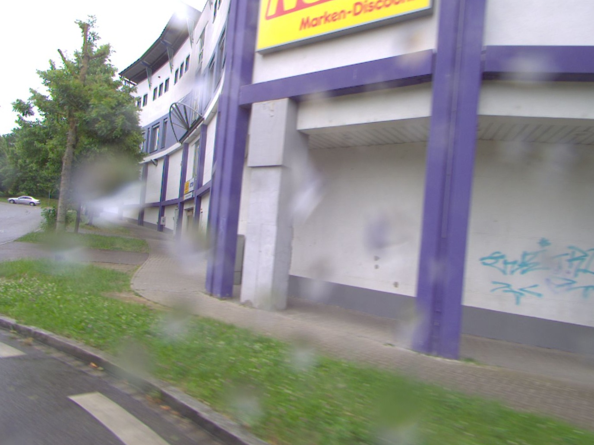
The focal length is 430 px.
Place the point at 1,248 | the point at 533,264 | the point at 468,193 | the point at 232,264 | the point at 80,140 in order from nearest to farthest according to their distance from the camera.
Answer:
the point at 468,193 < the point at 533,264 < the point at 232,264 < the point at 80,140 < the point at 1,248

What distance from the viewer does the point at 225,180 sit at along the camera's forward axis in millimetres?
9392

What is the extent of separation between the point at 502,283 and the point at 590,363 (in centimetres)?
197

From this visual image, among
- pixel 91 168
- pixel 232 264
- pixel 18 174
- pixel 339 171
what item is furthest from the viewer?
pixel 18 174

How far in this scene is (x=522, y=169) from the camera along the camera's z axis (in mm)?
8151

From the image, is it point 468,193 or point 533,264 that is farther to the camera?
point 533,264

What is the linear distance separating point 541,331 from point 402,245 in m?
3.12

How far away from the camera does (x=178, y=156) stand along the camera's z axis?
39921 mm

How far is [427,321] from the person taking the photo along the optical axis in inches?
250

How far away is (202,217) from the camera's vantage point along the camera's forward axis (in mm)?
28707

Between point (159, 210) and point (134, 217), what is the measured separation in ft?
31.7

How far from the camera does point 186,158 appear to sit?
120ft

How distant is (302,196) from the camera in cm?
1083

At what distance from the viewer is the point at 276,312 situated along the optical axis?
8.30 metres

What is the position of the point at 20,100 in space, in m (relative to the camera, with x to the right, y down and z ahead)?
(-7.01, -2.97, 11.53)

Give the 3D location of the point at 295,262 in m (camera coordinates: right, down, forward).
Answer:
(-0.04, 0.98, 10.75)

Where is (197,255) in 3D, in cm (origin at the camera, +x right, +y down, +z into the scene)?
(-557, 180, 2438)

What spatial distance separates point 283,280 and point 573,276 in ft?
18.4

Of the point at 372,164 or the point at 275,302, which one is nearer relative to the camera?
the point at 275,302

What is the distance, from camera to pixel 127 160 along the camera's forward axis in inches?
995

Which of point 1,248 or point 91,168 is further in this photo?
point 91,168

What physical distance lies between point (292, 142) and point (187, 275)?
5.95m

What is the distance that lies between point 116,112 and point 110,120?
6.16ft
